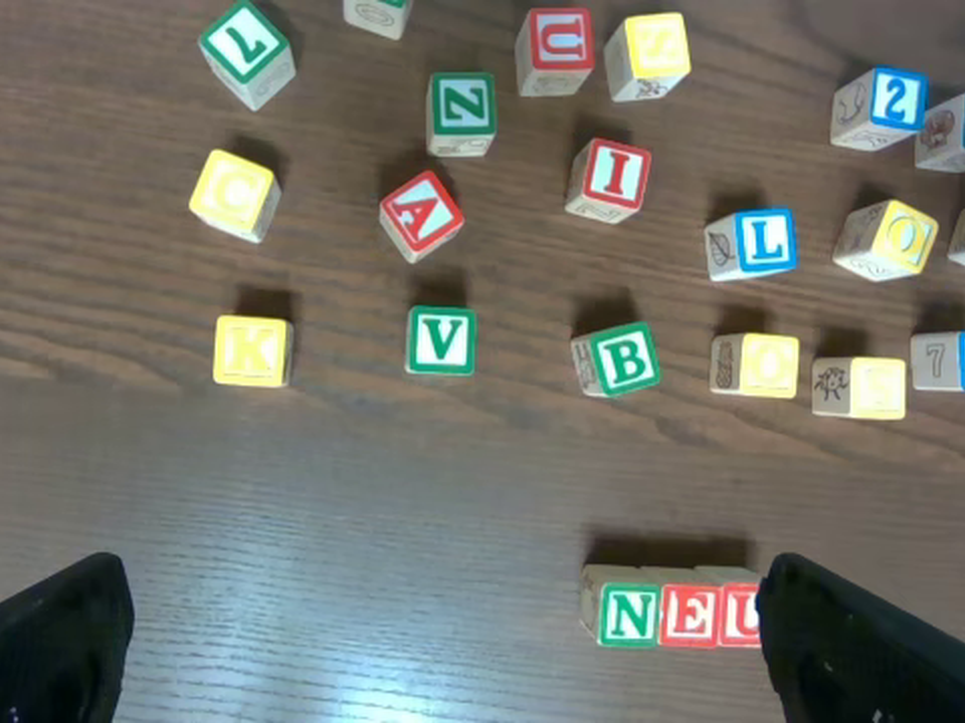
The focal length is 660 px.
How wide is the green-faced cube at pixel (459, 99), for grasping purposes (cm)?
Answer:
3 cm
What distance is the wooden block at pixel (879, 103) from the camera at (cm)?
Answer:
33 cm
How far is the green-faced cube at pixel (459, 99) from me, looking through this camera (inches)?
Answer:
12 in
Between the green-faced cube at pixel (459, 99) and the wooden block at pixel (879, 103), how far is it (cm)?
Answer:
21 cm
